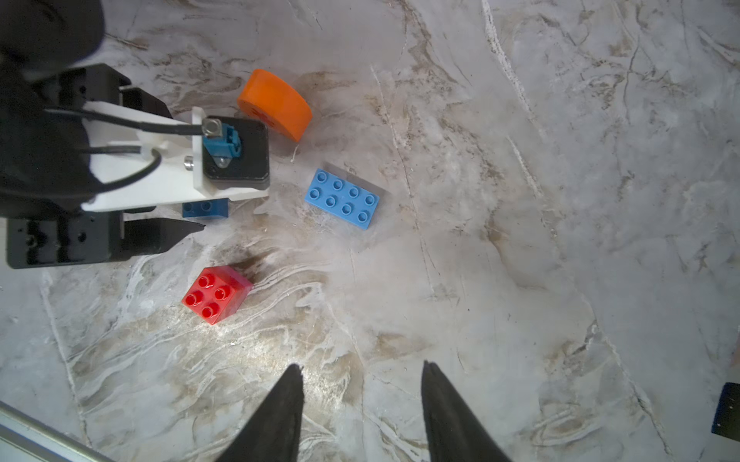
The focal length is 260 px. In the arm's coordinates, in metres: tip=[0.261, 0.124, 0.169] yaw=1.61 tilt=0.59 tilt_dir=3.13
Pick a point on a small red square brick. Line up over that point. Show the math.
Small red square brick: pixel (214, 297)
Going straight down, the gripper lands at: (360, 307)
Error right in the picture ~ -0.117 m
Error up in the picture ~ 0.015 m
Picture right, in the arm's axes = (cos(yaw), sin(yaw)) = (cos(1.61), sin(1.61)) = (-0.039, 0.999)
Picture up, in the arm's axes = (-sin(yaw), cos(yaw)) = (-0.999, -0.039)
Move = error right * picture right + error up * picture up = -0.117 * (-0.039, 0.999) + 0.015 * (-0.999, -0.039) = (-0.010, -0.117) m
Target = tip + move = (0.261, 0.124) + (-0.010, -0.117) = (0.251, 0.007) m
Distance to move = sqrt((-0.010)**2 + (-0.117)**2) = 0.117 m
Lined up before moving (within 0.02 m)? 0.117 >= 0.02, so no
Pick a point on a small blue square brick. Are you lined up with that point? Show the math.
Small blue square brick: pixel (340, 198)
Going straight down, the gripper lands at: (360, 307)
Error right in the picture ~ -0.019 m
Error up in the picture ~ 0.096 m
Picture right, in the arm's axes = (cos(yaw), sin(yaw)) = (cos(1.61), sin(1.61)) = (-0.039, 0.999)
Picture up, in the arm's axes = (-sin(yaw), cos(yaw)) = (-0.999, -0.039)
Move = error right * picture right + error up * picture up = -0.019 * (-0.039, 0.999) + 0.096 * (-0.999, -0.039) = (-0.095, -0.023) m
Target = tip + move = (0.261, 0.124) + (-0.095, -0.023) = (0.166, 0.101) m
Distance to move = sqrt((-0.095)**2 + (-0.023)**2) = 0.098 m
Lined up (within 0.02 m)? 0.098 >= 0.02, so no
